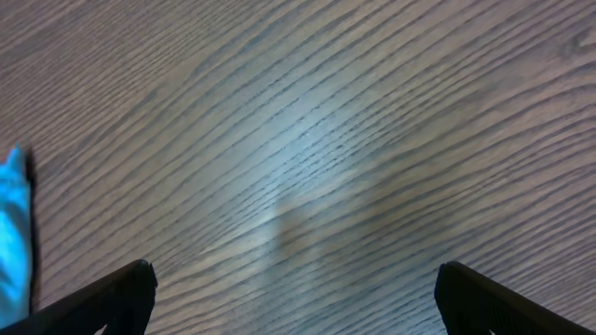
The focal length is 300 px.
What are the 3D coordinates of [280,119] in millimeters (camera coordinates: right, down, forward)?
(-10, -31, 203)

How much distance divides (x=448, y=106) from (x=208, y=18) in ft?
0.566

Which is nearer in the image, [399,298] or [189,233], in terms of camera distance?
[399,298]

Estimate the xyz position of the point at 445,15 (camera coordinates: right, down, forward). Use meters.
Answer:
(0.094, -0.095, 0.188)

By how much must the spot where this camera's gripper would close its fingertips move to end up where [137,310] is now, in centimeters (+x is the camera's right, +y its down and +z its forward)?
(-4.4, 0.6, -1.0)

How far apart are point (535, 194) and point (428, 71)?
9.8 centimetres

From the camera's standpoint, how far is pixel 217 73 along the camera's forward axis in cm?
21.1

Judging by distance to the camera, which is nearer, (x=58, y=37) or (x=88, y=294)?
(x=88, y=294)

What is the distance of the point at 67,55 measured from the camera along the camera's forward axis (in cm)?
22.9

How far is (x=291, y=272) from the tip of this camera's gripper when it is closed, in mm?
111

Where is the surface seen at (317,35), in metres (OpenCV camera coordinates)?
(0.014, -0.087, 0.200)

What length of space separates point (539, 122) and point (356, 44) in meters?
0.120

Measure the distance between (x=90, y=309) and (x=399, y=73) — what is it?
0.191 meters

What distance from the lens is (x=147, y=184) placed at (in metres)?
0.218

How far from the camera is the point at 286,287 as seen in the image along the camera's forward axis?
0.658ft

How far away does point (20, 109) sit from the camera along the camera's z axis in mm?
235

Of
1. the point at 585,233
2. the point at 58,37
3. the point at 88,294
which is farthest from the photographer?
the point at 58,37

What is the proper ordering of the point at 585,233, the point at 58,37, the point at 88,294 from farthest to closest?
1. the point at 58,37
2. the point at 585,233
3. the point at 88,294

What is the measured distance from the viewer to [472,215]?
0.183m

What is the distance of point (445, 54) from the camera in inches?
7.38

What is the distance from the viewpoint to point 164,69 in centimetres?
21.7

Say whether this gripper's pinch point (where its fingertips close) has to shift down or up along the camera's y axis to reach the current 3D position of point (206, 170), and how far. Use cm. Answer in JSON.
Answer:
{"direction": "up", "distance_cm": 3.2}

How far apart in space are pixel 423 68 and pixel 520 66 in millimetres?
56

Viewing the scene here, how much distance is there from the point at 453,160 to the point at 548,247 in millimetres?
74

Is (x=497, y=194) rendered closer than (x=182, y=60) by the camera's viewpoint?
Yes

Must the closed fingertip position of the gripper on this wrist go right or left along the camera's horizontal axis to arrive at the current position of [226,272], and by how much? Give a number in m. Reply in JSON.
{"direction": "left", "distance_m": 0.047}

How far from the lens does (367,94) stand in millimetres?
194
